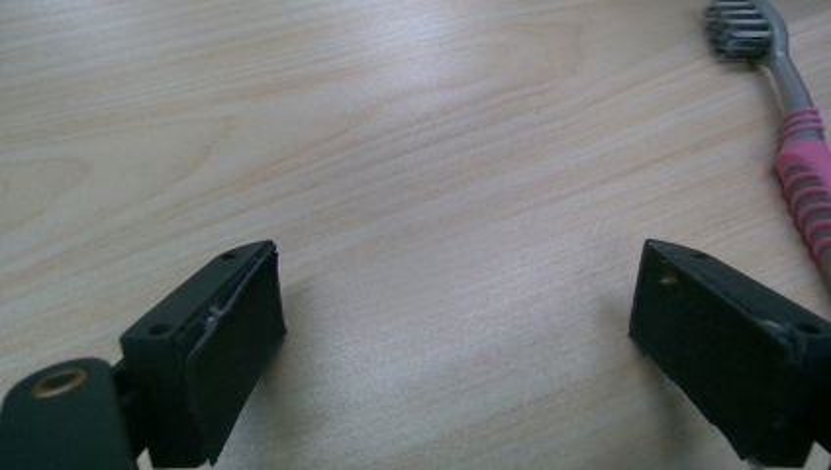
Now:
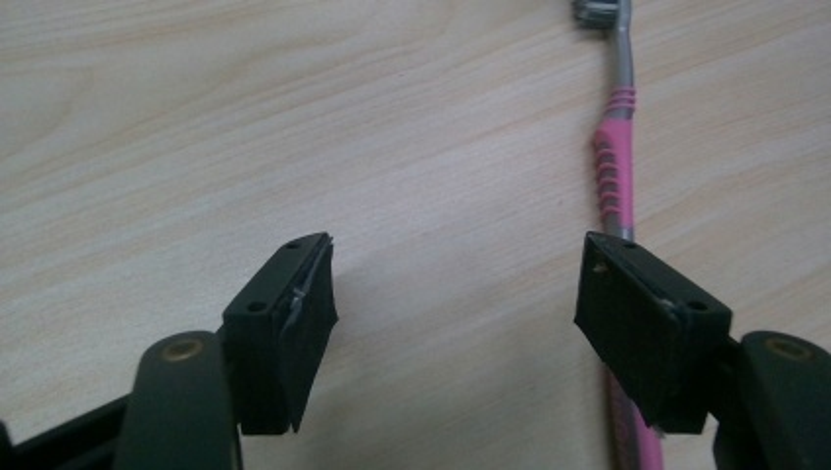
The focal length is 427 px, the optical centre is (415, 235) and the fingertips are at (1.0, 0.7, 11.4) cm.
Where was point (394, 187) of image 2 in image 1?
[548, 225]
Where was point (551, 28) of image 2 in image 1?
[691, 63]
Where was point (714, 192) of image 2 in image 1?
out of view
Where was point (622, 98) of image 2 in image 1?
[804, 119]
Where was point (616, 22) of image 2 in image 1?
[770, 48]
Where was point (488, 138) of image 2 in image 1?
[646, 170]
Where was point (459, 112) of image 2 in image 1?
[607, 145]
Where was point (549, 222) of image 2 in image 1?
[742, 261]
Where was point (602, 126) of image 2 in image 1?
[787, 150]
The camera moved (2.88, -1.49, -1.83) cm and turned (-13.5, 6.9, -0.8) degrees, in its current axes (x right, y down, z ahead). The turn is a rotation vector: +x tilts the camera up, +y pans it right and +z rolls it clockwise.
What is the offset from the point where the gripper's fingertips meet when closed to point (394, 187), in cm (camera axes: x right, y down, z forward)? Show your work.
Same point in image 1: (548, 225)
Lens distortion: small
Corrected for the turn = (548, 225) rotated by (13.5, -6.9, 0.8) degrees = (497, 125)
Disparity in x = 497 − 394 = 103 px
Pixels from centre = 497 − 415 = 82 px
Depth = (focal length × move right − pixels from centre × move ahead) ÷ disparity = (427 × 2.88 − 82 × (-1.83)) ÷ 103 = (1229.76 − (-150.06)) ÷ 103 = 1379.82 ÷ 103 = 13.4 cm
Right of the camera = (x − centre x) × depth ÷ focal length = (394 − 415) × 13.4 ÷ 427 = -0.7 cm
Down from the camera = (y − centre y) × depth ÷ focal length = (187 − 235) × 13.4 ÷ 427 = -1.5 cm
From the fingertips = (right, down, depth) − fingertips = (-0.7, -1.5, 13.4) − (1.0, 0.7, 11.4) = (-1.7, -2.2, 2.0) cm
Would the fingertips close on that exact spot? no
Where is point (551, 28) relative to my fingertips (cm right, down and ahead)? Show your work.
Same point in image 1: (691, 63)
Lens distortion: small
Corrected for the turn = (691, 63) rotated by (13.5, -6.9, 0.8) degrees = (656, -46)
Disparity in x = 656 − 551 = 105 px
Pixels from centre = 656 − 415 = 241 px
Depth = (focal length × move right − pixels from centre × move ahead) ÷ disparity = (427 × 2.88 − 241 × (-1.83)) ÷ 105 = (1229.76 − (-441.03)) ÷ 105 = 1670.79 ÷ 105 = 15.9 cm
Right of the camera = (x − centre x) × depth ÷ focal length = (551 − 415) × 15.9 ÷ 427 = 5.1 cm
Down from the camera = (y − centre y) × depth ÷ focal length = (28 − 235) × 15.9 ÷ 427 = -7.7 cm
From the fingertips = (right, down, depth) − fingertips = (5.1, -7.7, 15.9) − (1.0, 0.7, 11.4) = (4.1, -8.4, 4.5) cm
Would the fingertips close on that exact spot? no
